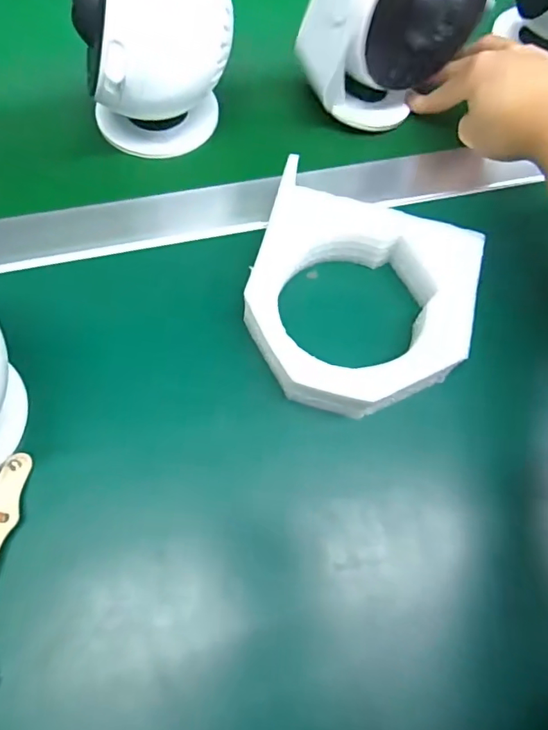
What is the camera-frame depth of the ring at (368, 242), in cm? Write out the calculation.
Opposite edges: (392, 208), (325, 410)
Real size parallel to the image plane ~ 12.1 cm
Apparent size = sqrt((392 - 325)**2 + (410 - 208)**2) = 213 px
Focal length ~ 510 px
Distance from the camera = focal length * real size / apparent size = 510 * 12.1 / 213 = 29.0 cm
